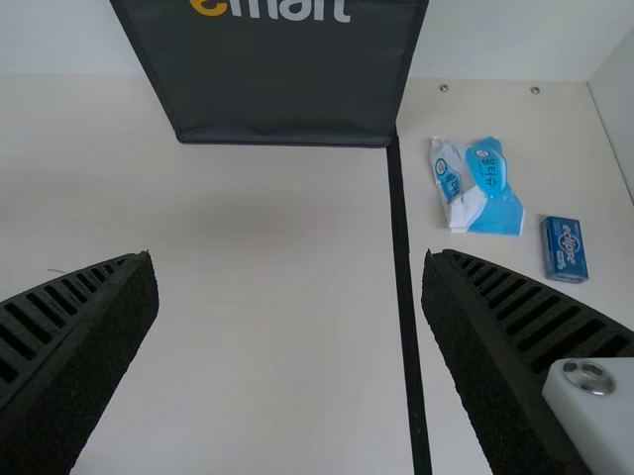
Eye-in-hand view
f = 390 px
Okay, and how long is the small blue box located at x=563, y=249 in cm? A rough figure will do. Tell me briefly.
Best guess, 8 cm.
